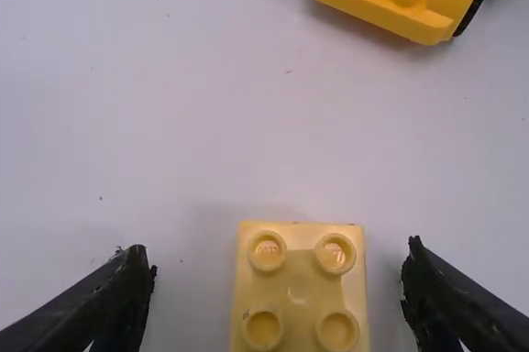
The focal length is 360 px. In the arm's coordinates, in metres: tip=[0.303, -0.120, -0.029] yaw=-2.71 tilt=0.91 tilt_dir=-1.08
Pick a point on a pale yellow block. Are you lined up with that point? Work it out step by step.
Pale yellow block: pixel (301, 289)
Going straight down, the gripper lands at: (274, 266)
Offset right in the picture ~ 0.007 m
Offset up in the picture ~ -0.006 m
Picture right, in the arm's axes = (cos(yaw), sin(yaw)) = (cos(-2.71), sin(-2.71)) = (-0.908, -0.418)
Picture up, in the arm's axes = (-sin(yaw), cos(yaw)) = (0.418, -0.908)
Move = offset right * picture right + offset up * picture up = 0.007 * (-0.908, -0.418) + (-0.006) * (0.418, -0.908) = (-0.009, 0.003) m
New position = tip + move = (0.303, -0.120) + (-0.009, 0.003) = (0.294, -0.117) m
Distance to move = sqrt((-0.009)**2 + 0.003**2) = 0.009 m
Lined up (within 0.02 m)? 0.009 < 0.02, so yes
